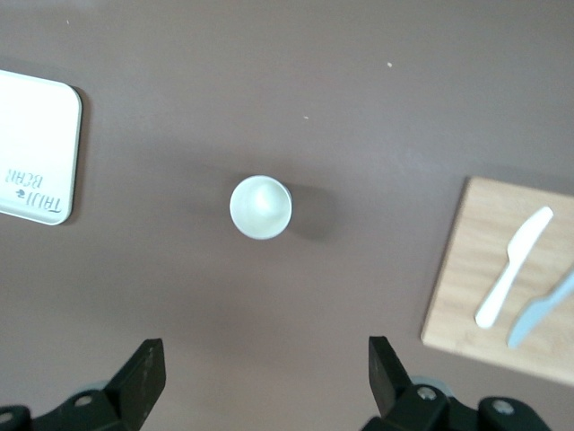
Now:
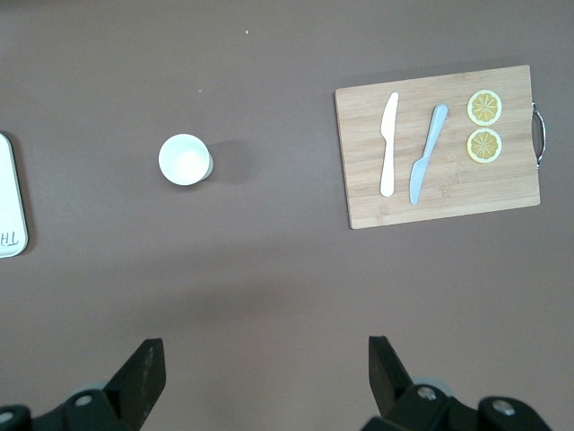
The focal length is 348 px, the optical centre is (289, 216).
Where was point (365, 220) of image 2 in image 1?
[441, 339]
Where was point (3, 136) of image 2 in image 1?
[75, 93]
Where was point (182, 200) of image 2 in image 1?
[241, 234]
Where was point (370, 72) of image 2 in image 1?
[526, 168]
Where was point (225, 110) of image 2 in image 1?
[327, 151]
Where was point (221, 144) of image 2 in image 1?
[307, 188]
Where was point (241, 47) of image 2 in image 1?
[375, 81]
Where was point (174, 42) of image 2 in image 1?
[296, 48]
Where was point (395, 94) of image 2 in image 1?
[548, 211]
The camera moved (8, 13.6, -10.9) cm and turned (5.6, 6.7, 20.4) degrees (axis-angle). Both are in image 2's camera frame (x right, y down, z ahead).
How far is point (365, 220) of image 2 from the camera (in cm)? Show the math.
In image 1: (441, 339)
Lens distortion: small
Corrected for the turn = (441, 339) rotated by (-5.6, -6.7, -20.4) degrees = (437, 317)
Parallax in y = 317 − 220 = 97 px
Pixels from centre = 317 − 216 = 101 px
Depth = (focal length × move down − pixels from centre × move ahead) ÷ parallax = (348 × 13.6 − 101 × (-10.9)) ÷ 97 = (4732.8 − (-1100.9)) ÷ 97 = 5833.7 ÷ 97 = 60.1 cm
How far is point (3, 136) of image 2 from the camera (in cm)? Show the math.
In image 1: (75, 93)
Lens distortion: small
Corrected for the turn = (75, 93) rotated by (-5.6, -6.7, -20.4) degrees = (-7, 215)
Parallax in y = 215 − 136 = 79 px
Pixels from centre = 215 − 216 = -1 px
Depth = (focal length × move down − pixels from centre × move ahead) ÷ parallax = (348 × 13.6 − (-1) × (-10.9)) ÷ 79 = (4732.8 − 10.9) ÷ 79 = 4721.9 ÷ 79 = 59.8 cm
